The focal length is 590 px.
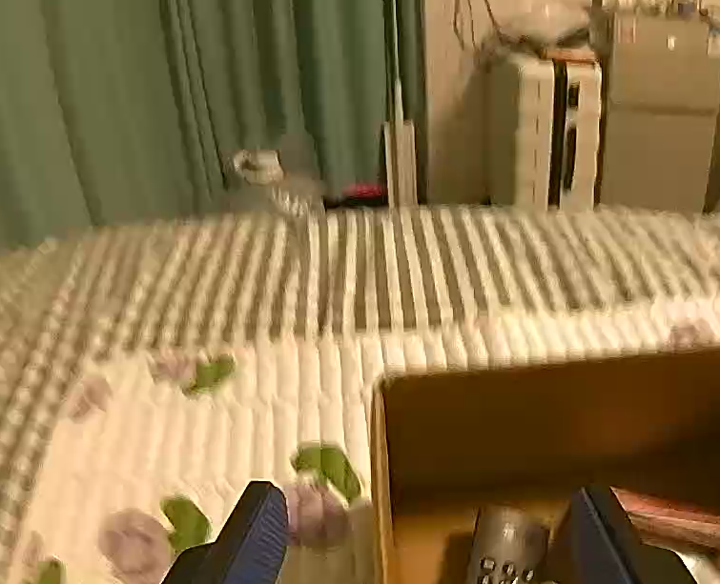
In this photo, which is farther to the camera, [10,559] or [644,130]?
[644,130]

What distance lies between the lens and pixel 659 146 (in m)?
1.665

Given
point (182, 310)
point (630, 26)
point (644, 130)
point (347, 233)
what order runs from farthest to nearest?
point (644, 130) > point (630, 26) > point (347, 233) > point (182, 310)

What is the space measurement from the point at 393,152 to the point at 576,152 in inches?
29.19

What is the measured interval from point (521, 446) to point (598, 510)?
0.202 meters

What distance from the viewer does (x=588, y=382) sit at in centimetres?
25.8

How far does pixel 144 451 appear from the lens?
344mm

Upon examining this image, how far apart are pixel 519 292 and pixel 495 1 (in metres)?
1.754

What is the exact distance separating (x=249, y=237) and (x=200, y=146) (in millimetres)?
1766

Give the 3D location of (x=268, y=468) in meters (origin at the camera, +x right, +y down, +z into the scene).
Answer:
(-0.057, 0.106, 0.342)

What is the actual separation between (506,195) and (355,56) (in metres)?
0.772

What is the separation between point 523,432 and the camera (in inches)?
11.08

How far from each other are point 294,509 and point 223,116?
205.8 cm

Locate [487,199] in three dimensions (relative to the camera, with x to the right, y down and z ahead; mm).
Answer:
(487, -362, 2218)

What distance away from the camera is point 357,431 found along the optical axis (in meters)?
0.362

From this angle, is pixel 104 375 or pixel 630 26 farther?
pixel 630 26

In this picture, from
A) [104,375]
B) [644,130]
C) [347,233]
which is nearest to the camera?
[104,375]

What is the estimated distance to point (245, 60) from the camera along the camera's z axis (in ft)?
6.718

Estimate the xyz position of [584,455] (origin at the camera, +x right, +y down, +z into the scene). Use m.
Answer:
(0.125, 0.091, 0.303)

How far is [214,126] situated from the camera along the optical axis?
2166 mm

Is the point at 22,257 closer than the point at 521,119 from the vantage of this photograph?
Yes

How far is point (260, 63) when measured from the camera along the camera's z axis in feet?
6.765

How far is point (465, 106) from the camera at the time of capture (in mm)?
2057
